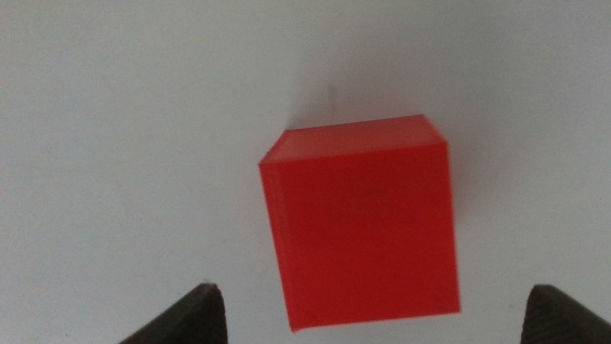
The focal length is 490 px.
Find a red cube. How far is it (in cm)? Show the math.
Location: (362, 233)
Edge pixels: (271, 233), (453, 212)
Apparent span = √((453 - 271)² + (233 - 212)²) = 183 px
Real span ≈ 5.2 cm
Distance from the camera = focal length × real span / apparent span = 490 × 5.2 / 183 = 13.9 cm
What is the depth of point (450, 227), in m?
0.137
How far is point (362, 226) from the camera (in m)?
0.137
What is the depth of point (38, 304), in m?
0.195
